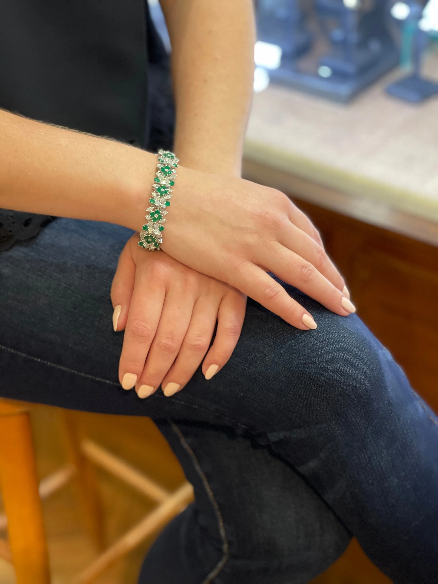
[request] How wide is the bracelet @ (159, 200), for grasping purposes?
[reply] 1.4 centimetres
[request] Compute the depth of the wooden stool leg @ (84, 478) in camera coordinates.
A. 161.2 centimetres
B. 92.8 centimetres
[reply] B. 92.8 centimetres
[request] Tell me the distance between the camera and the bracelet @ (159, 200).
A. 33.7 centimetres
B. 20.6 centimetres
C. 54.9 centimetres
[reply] C. 54.9 centimetres
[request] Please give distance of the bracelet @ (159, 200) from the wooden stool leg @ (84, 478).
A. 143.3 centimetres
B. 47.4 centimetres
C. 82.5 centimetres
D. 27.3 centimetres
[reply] B. 47.4 centimetres
